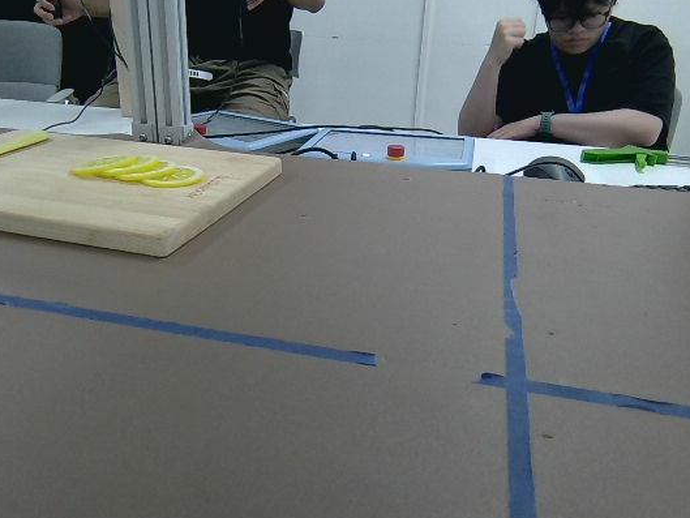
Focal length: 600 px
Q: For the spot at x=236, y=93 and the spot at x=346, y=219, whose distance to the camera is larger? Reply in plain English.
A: The spot at x=236, y=93 is further away.
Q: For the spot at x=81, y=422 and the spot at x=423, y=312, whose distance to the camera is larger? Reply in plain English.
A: The spot at x=423, y=312 is further away.
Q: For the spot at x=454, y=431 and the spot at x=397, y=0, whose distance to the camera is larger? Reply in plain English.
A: The spot at x=397, y=0 is further away.
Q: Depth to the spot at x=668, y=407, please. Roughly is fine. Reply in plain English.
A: The spot at x=668, y=407 sits about 295 millimetres away.
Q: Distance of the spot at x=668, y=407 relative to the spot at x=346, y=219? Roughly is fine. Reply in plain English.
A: Close to 290 millimetres.
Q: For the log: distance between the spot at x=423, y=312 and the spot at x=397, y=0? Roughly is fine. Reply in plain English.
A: I'd say 2276 millimetres.
